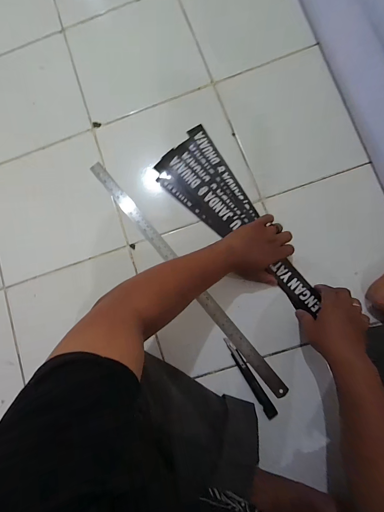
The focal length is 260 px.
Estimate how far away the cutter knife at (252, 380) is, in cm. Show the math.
Opposite edges: (226, 337), (274, 417)
Real span parallel to the image plane ~ 18.1 cm
Span in the image = sqrt((274 - 226)**2 + (417 - 337)**2) = 93 px
Distance = focal length * real span / span in the image = 260 * 18.1 / 93 = 50.6 cm
